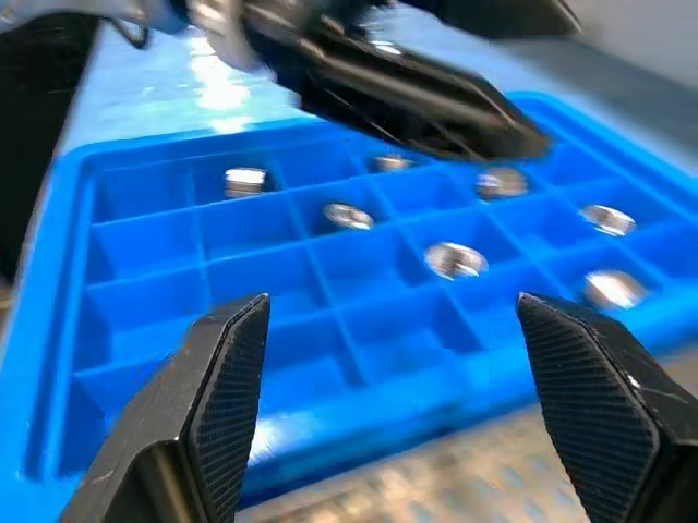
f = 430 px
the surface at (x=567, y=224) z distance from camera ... 25 centimeters.
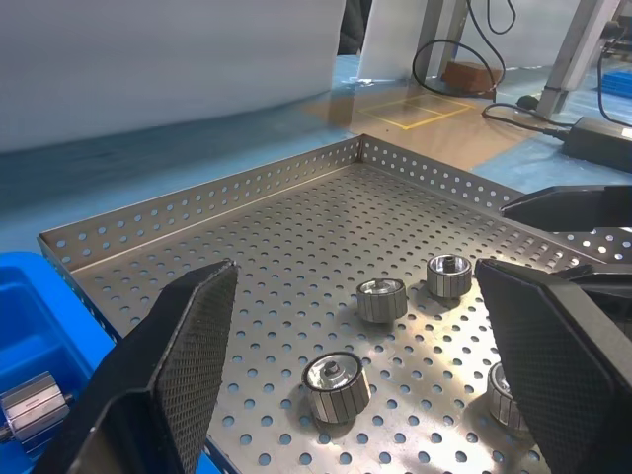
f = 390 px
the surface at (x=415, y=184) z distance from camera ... 49 centimeters.
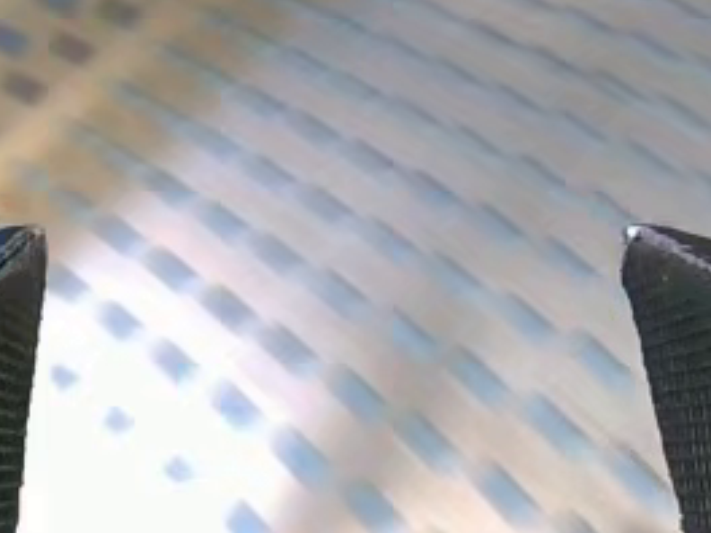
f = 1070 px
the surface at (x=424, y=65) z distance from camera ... 23 centimeters.
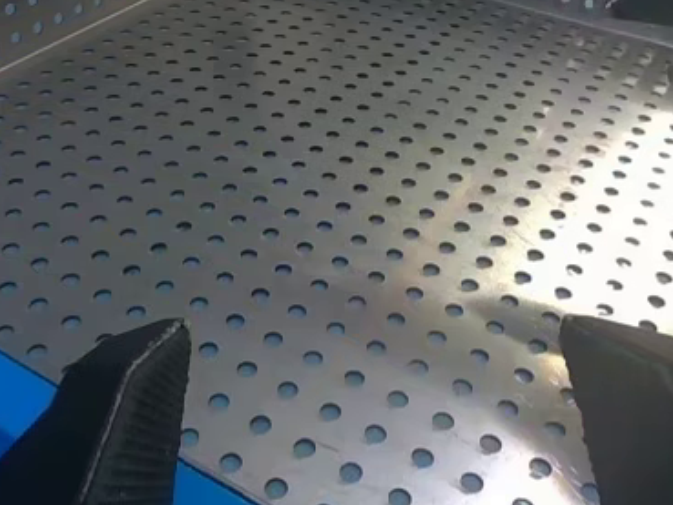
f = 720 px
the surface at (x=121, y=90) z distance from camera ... 35 centimeters.
